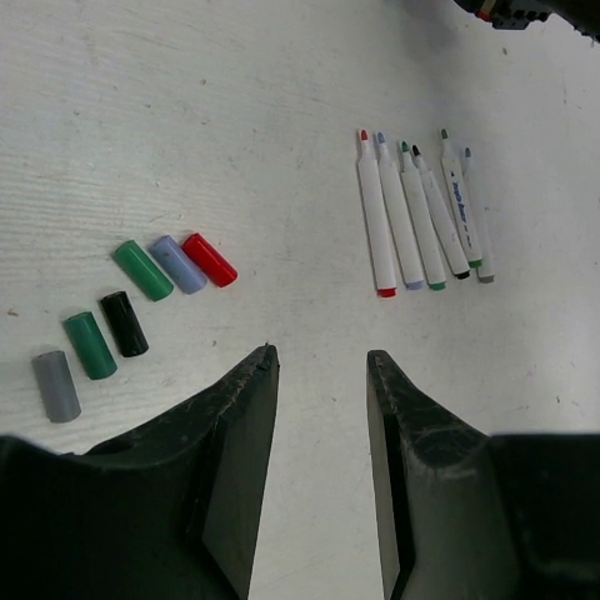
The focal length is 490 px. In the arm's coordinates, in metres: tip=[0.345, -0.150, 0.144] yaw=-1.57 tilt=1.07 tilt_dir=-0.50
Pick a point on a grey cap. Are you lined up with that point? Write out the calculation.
Grey cap: pixel (54, 378)
Spot straight below the gripper: (158, 334)
Offset right in the image ≈ -0.048 m
Offset up in the image ≈ -0.016 m
Image right, in the arm's axes = (cos(yaw), sin(yaw)) = (cos(-1.57), sin(-1.57)) = (0.001, -1.000)
Image up, in the arm's axes = (-sin(yaw), cos(yaw)) = (1.000, 0.001)
Move = offset right × image right + offset up × image up = -0.048 × (0.001, -1.000) + (-0.016) × (1.000, 0.001) = (-0.016, 0.048) m
Target = tip + move = (0.345, -0.150) + (-0.016, 0.048) = (0.329, -0.102) m
Length of the move = √((-0.016)² + 0.048²) = 0.051 m
Lined up (within 0.02 m)? 0.051 ≥ 0.02, so no
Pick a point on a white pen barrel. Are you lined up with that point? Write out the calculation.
White pen barrel: pixel (418, 205)
Spot straight below the gripper: (158, 334)
Offset right in the image ≈ 0.181 m
Offset up in the image ≈ 0.086 m
Image right, in the arm's axes = (cos(yaw), sin(yaw)) = (cos(-1.57), sin(-1.57)) = (0.001, -1.000)
Image up, in the arm's axes = (-sin(yaw), cos(yaw)) = (1.000, 0.001)
Move = offset right × image right + offset up × image up = 0.181 × (0.001, -1.000) + 0.086 × (1.000, 0.001) = (0.086, -0.181) m
Target = tip + move = (0.345, -0.150) + (0.086, -0.181) = (0.431, -0.331) m
Length of the move = √(0.086² + (-0.181)²) = 0.200 m
Lined up (within 0.02 m)? 0.200 ≥ 0.02, so no
